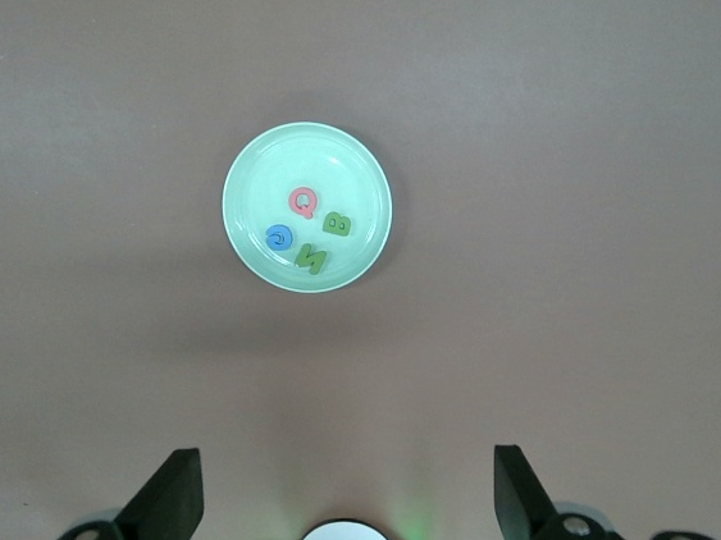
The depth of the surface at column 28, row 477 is 0.719 m.
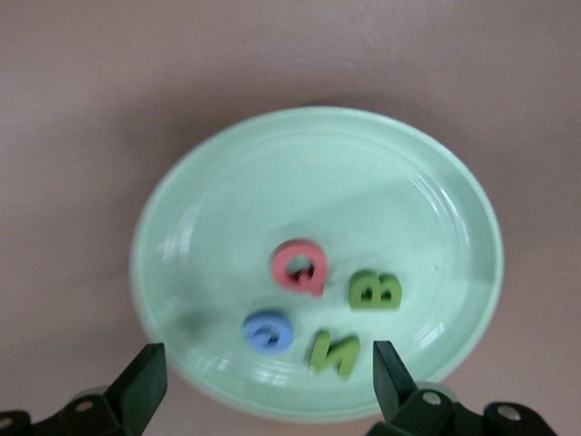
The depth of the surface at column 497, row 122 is 0.179 m.
